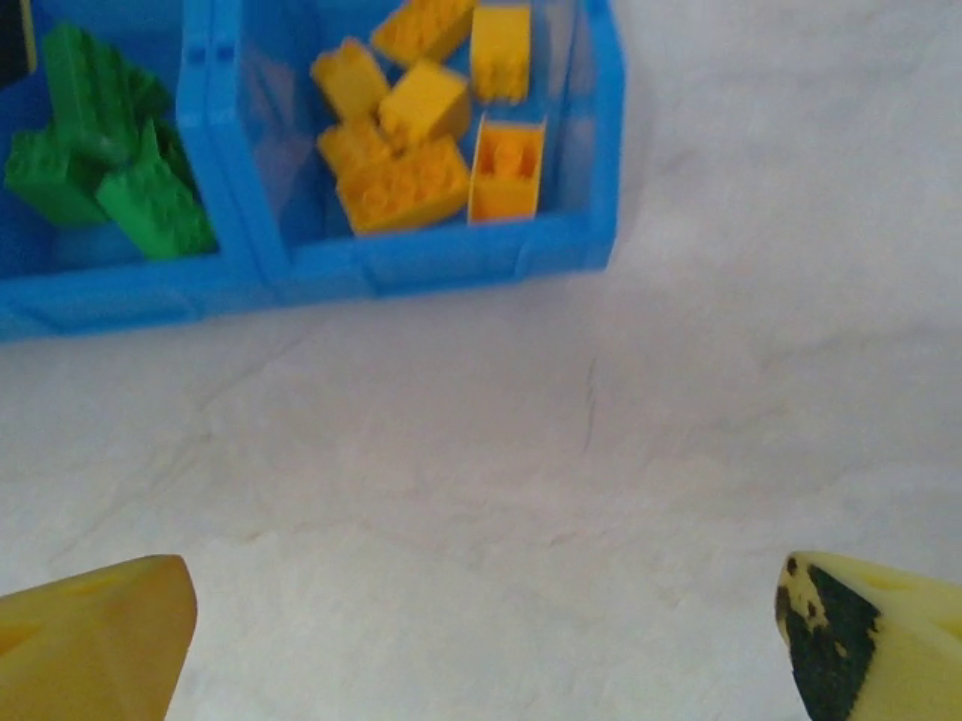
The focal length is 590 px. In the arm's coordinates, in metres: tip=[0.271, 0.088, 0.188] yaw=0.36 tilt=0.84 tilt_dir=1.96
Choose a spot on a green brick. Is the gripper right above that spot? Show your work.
Green brick: pixel (87, 83)
Where the gripper would land: (493, 593)
Gap right in the image ≈ -0.201 m
Gap up in the image ≈ 0.240 m
Image right, in the arm's axes = (cos(yaw), sin(yaw)) = (cos(0.36), sin(0.36)) = (0.936, 0.352)
Image up, in the arm's axes = (-sin(yaw), cos(yaw)) = (-0.352, 0.936)
Move = gap right * image right + gap up * image up = -0.201 * (0.936, 0.352) + 0.240 * (-0.352, 0.936) = (-0.273, 0.154) m
Target = tip + move = (0.271, 0.088) + (-0.273, 0.154) = (-0.002, 0.242) m
Distance to move = sqrt((-0.273)^2 + 0.154^2) = 0.313 m
Lined up (within 0.02 m)? 0.313 >= 0.02, so no
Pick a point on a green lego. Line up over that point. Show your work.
Green lego: pixel (51, 179)
Where the gripper would land: (493, 593)
Gap right in the image ≈ -0.215 m
Gap up in the image ≈ 0.191 m
Image right, in the arm's axes = (cos(yaw), sin(yaw)) = (cos(0.36), sin(0.36)) = (0.936, 0.352)
Image up, in the arm's axes = (-sin(yaw), cos(yaw)) = (-0.352, 0.936)
Move = gap right * image right + gap up * image up = -0.215 * (0.936, 0.352) + 0.191 * (-0.352, 0.936) = (-0.268, 0.103) m
Target = tip + move = (0.271, 0.088) + (-0.268, 0.103) = (0.003, 0.191) m
Distance to move = sqrt((-0.268)^2 + 0.103^2) = 0.287 m
Lined up before moving (within 0.02 m)? 0.287 >= 0.02, so no
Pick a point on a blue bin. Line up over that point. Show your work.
Blue bin: pixel (265, 116)
Where the gripper would land: (493, 593)
Gap right in the image ≈ -0.090 m
Gap up in the image ≈ 0.181 m
Image right, in the arm's axes = (cos(yaw), sin(yaw)) = (cos(0.36), sin(0.36)) = (0.936, 0.352)
Image up, in the arm's axes = (-sin(yaw), cos(yaw)) = (-0.352, 0.936)
Move = gap right * image right + gap up * image up = -0.090 * (0.936, 0.352) + 0.181 * (-0.352, 0.936) = (-0.148, 0.138) m
Target = tip + move = (0.271, 0.088) + (-0.148, 0.138) = (0.123, 0.226) m
Distance to move = sqrt((-0.148)^2 + 0.138^2) = 0.202 m
Lined up before moving (within 0.02 m)? 0.202 >= 0.02, so no
